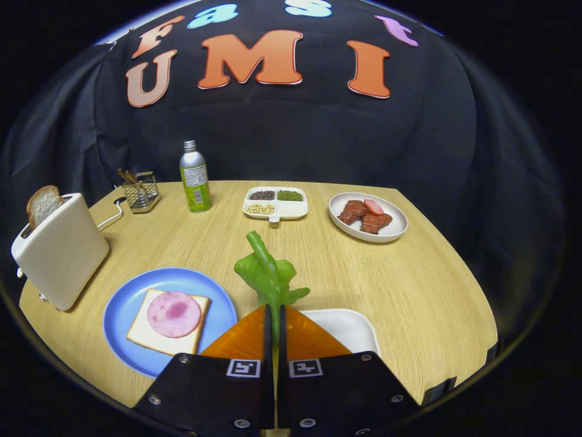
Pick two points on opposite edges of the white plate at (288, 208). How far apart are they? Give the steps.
Actual size ≈ 16.3 cm
Edge pixels: (243, 203), (307, 205)
Apparent size = sqrt((307 - 243)^2 + (205 - 203)^2) = 64 px
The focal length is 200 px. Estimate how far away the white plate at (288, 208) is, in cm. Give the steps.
Depth = focal length * actual size / apparent size = 200 * 16.3 / 64 = 50.9 cm
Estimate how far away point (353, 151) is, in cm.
62.4
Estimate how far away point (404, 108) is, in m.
0.474
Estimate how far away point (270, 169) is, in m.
0.706
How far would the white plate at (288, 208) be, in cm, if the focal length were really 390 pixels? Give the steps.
Depth = focal length * actual size / apparent size = 390 * 16.3 / 64 = 99.3 cm
